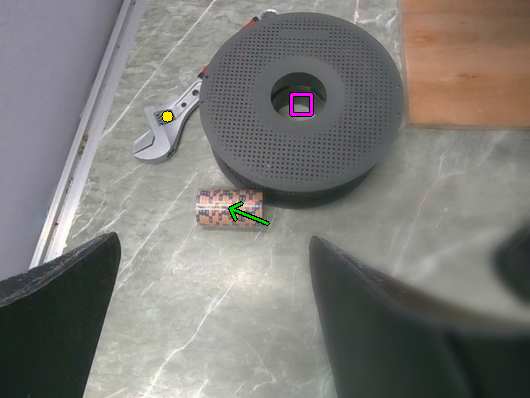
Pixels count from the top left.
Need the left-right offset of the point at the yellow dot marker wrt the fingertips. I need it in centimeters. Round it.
left 7cm
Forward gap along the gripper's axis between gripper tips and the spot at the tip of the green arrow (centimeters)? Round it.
14cm
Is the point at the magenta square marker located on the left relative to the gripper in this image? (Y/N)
N
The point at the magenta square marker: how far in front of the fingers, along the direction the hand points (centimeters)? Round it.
27cm
